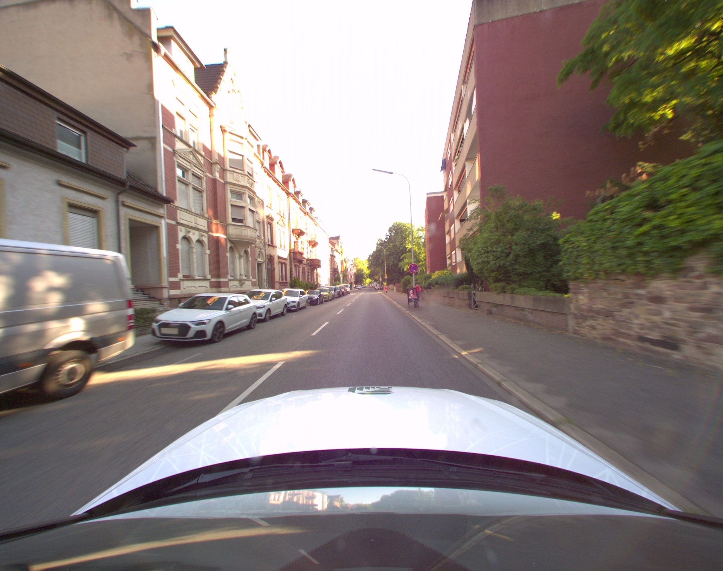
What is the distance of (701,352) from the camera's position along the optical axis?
158 inches

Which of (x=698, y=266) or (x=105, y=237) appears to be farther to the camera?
(x=105, y=237)

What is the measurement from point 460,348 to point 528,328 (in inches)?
111

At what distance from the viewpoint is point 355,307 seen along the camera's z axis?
18.9m

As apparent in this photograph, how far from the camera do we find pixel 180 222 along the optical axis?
14.5m

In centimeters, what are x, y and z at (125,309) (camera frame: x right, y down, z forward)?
(-460, 49, 515)

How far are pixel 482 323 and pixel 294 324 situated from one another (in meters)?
7.20

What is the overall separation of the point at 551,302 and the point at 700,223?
3834 mm

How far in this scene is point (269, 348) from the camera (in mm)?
6879

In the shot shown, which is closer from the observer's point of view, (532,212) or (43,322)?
(43,322)

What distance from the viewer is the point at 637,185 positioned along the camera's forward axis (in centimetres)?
474

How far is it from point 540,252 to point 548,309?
235 cm

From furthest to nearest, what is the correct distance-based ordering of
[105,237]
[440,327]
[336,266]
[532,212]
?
[336,266] > [105,237] > [532,212] > [440,327]

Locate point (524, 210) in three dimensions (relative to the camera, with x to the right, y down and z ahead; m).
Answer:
(5.77, -2.65, 9.88)

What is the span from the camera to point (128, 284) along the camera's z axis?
5.16m

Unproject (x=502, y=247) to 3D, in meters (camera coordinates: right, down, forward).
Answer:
(4.69, -1.23, 9.36)

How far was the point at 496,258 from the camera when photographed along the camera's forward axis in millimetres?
10092

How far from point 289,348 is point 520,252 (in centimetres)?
756

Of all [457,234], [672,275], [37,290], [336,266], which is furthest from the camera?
[336,266]

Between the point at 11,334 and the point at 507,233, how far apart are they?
38.5ft

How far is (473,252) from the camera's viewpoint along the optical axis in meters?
11.7

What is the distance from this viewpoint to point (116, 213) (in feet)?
36.0

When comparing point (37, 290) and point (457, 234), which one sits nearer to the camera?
point (37, 290)
